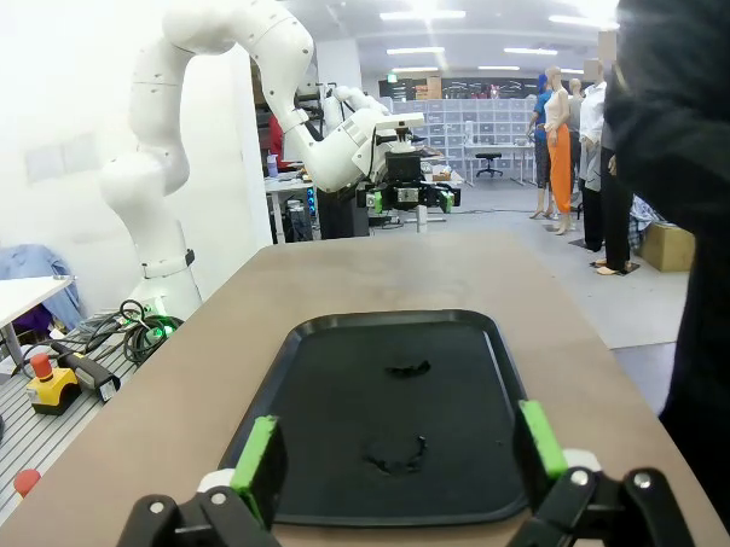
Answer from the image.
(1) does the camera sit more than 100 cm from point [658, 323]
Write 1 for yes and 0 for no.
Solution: 1
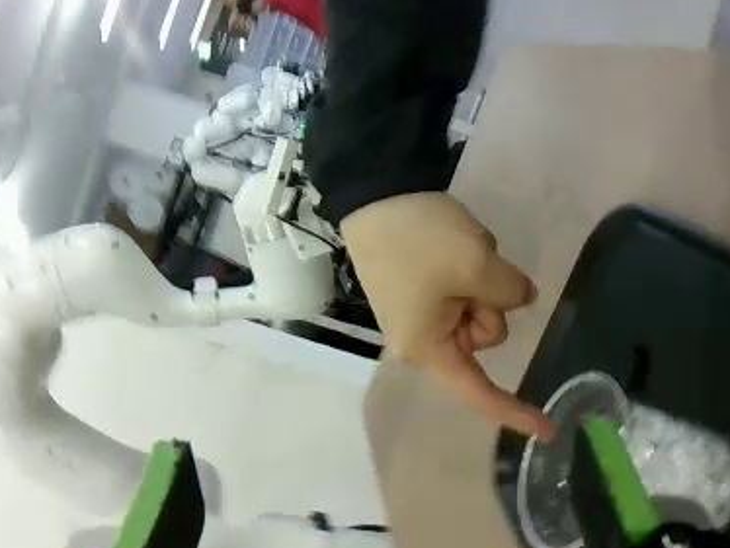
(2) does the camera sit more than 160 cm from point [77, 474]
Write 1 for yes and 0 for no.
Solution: 0
